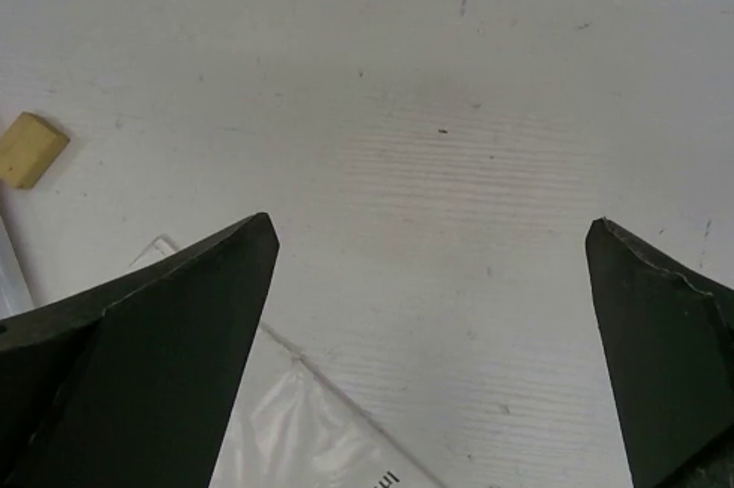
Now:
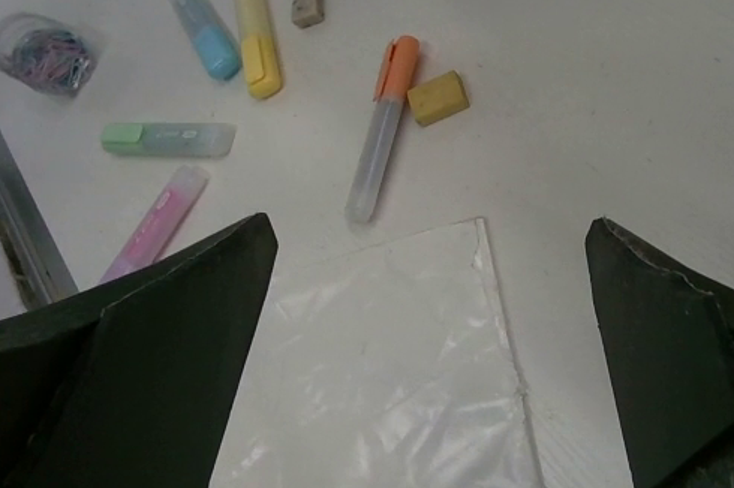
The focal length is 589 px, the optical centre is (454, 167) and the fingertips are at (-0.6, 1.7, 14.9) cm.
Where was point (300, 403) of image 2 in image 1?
out of view
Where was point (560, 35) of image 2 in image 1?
[119, 17]
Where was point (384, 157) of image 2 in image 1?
[6, 245]
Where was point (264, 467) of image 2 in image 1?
out of view
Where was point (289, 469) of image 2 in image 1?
out of view
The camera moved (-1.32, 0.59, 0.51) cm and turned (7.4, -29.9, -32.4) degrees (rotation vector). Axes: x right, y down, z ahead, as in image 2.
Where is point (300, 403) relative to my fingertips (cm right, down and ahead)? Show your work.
In image 1: out of view, so can't triangulate
Depth by eye ≈ 31.0 cm
Right of the camera = (x − centre x) × depth / focal length = (300 − 454) × 31.0 / 589 = -8.1 cm
Down from the camera = (y − centre y) × depth / focal length = (403 − 167) × 31.0 / 589 = 12.4 cm
From the fingertips = (right, down, depth) − fingertips = (-8.1, 12.4, 31.0) − (-0.6, 1.7, 14.9) = (-7.5, 10.7, 16.1) cm
Between the fingers? no
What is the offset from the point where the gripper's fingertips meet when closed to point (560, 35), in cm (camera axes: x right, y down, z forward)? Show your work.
In image 1: (119, 17)
Lens distortion: small, but the shift is too small to rely on once the turn is undone
Depth by eye ≈ 34.3 cm
Right of the camera = (x − centre x) × depth / focal length = (560 − 454) × 34.3 / 589 = 6.2 cm
Down from the camera = (y − centre y) × depth / focal length = (35 − 167) × 34.3 / 589 = -7.7 cm
From the fingertips = (right, down, depth) − fingertips = (6.2, -7.7, 34.3) − (-0.6, 1.7, 14.9) = (6.8, -9.4, 19.4) cm
Between the fingers? no
